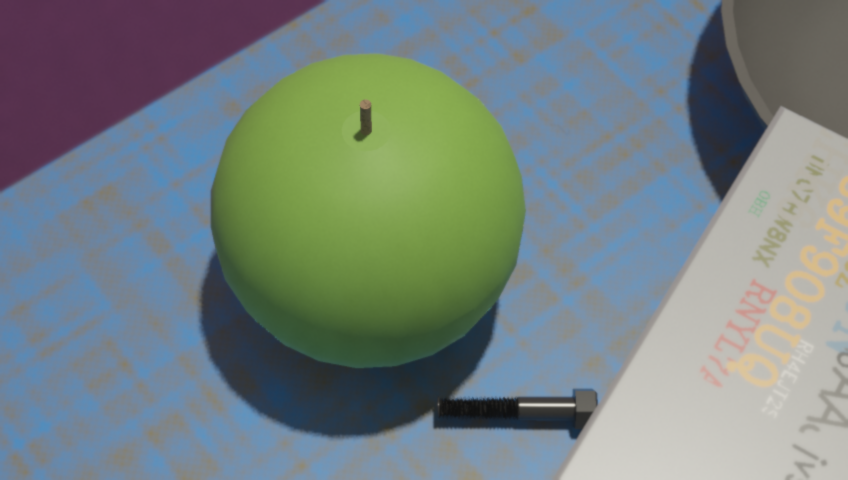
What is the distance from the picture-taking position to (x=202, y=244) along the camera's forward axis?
0.390 m

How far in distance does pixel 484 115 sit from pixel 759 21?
0.350ft

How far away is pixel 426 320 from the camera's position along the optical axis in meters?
0.332

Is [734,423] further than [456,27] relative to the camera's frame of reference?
No

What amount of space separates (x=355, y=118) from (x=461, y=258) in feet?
0.127

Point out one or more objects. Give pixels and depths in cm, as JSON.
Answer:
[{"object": "bolt", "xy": [524, 407], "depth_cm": 36.1}]

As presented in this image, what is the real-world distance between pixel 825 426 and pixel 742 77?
8.53 inches

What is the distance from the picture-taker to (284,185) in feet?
1.065

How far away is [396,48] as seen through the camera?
0.423m

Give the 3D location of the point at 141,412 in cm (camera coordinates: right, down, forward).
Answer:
(-7.0, 4.3, 36.7)

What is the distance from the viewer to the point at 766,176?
0.191m

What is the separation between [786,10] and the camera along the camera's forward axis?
417 millimetres

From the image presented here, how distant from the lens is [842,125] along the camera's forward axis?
408 millimetres

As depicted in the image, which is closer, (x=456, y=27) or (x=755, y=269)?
(x=755, y=269)

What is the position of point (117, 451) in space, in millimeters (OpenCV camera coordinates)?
(-75, 52, 362)

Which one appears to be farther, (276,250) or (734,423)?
(276,250)

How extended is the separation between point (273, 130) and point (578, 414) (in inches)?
3.99

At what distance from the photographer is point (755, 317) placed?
181mm
